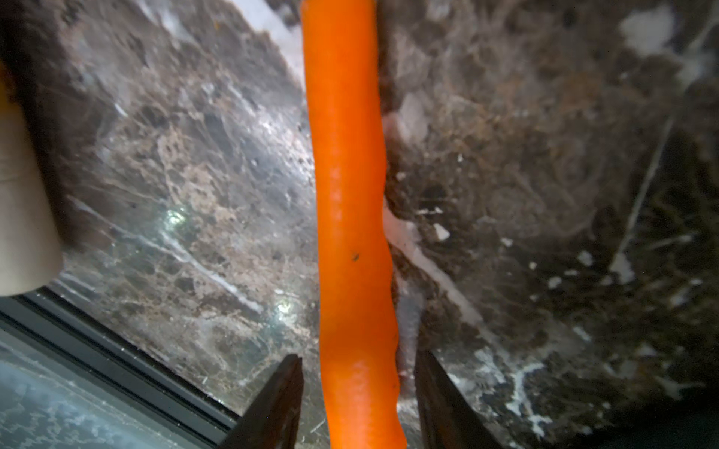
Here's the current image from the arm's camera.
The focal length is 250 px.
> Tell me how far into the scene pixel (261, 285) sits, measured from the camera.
10.0 centimetres.
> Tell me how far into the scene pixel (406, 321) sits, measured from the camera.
9.6 centimetres.
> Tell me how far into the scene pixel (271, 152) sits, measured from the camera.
7.5 centimetres.
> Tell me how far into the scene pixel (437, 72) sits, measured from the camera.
5.9 centimetres.
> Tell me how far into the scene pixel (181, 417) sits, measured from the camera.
16.2 centimetres.
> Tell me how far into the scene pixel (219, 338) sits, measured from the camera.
12.0 centimetres.
